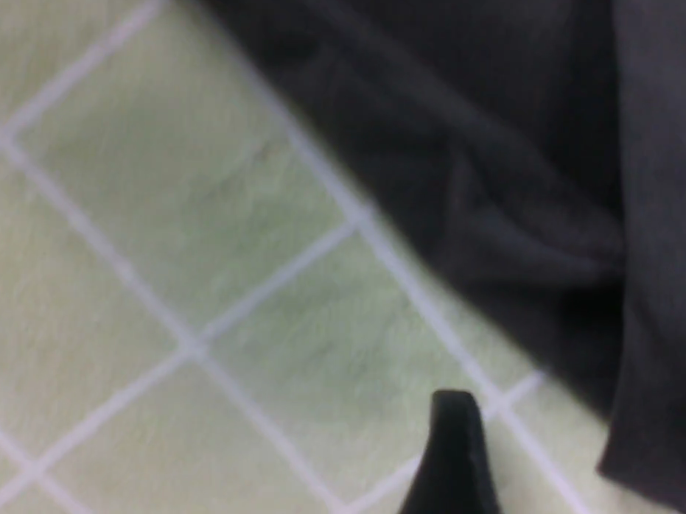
**Question:** Less than 100 mm from the camera: is that where the surface at 370,364 is? Return JSON.
**Answer:** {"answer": false}

**Question:** Give me the depth of the surface at 211,190. I need it in mm. Return JSON.
**Answer:** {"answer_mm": 137}

**Question:** Which is nearer in depth, the surface at 198,32 or the surface at 59,431? Return JSON.
**Answer:** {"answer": "surface at 198,32"}

**Question:** the depth at the surface at 8,361? I need it in mm. Return JSON.
**Answer:** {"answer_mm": 145}

